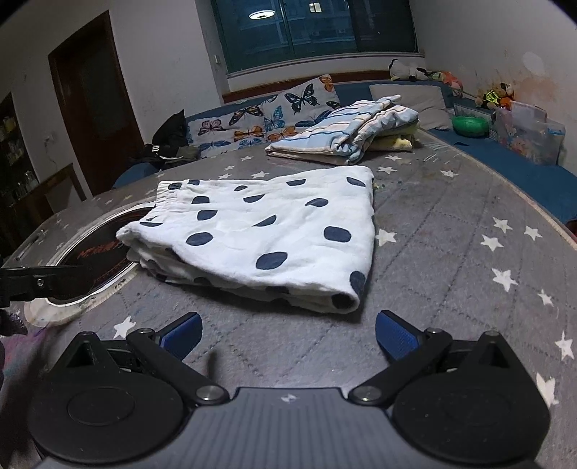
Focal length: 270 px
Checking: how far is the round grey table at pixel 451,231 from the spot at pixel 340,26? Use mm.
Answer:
2883mm
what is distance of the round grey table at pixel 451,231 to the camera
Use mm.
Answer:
211mm
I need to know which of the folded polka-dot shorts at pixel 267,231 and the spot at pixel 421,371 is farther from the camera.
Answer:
the folded polka-dot shorts at pixel 267,231
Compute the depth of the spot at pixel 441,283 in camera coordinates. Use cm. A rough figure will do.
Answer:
17cm
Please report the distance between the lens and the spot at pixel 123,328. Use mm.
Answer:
195mm
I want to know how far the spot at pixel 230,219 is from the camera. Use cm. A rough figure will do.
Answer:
23cm
